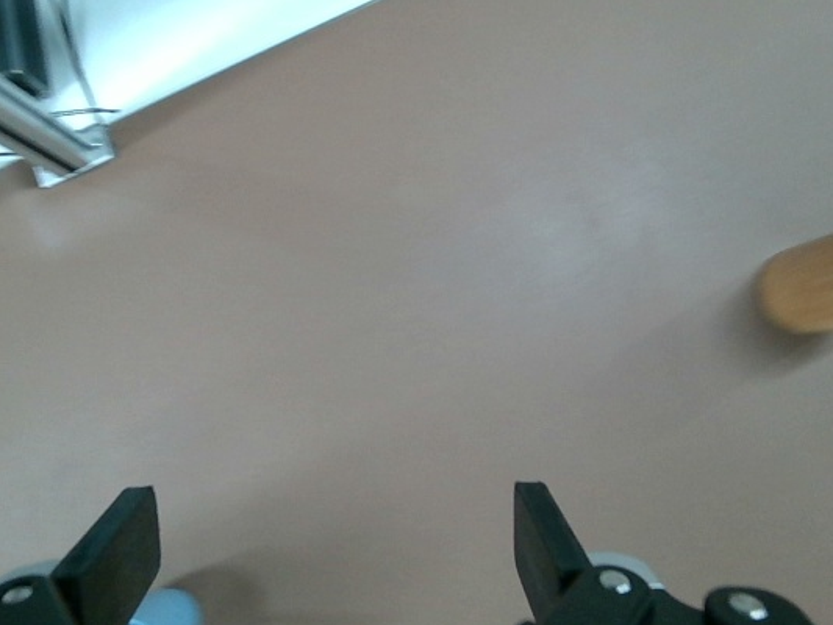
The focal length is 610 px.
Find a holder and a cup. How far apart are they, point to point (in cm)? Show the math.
Holder: at (818, 280), depth ≈ 48.9 cm
Cup: at (163, 622), depth ≈ 47.8 cm
Offset across the image ≈ 59.7 cm
Depth offset = 48.9 − 47.8 = 1.1 cm
Total distance = √(offset across the image² + depth offset²) = √(59.7² + 1.1²) = 59.7 cm
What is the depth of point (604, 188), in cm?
57.9
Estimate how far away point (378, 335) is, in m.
0.574
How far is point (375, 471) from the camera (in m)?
0.556
